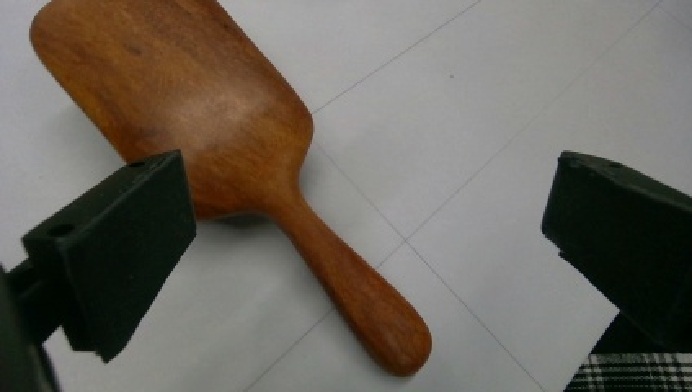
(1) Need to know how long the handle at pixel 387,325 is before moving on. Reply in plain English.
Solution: I'd say 3.8 inches.
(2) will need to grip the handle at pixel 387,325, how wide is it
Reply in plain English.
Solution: Around 0.9 inches, I'd say.
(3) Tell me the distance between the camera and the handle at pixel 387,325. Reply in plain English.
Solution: About 6.2 inches from the camera.
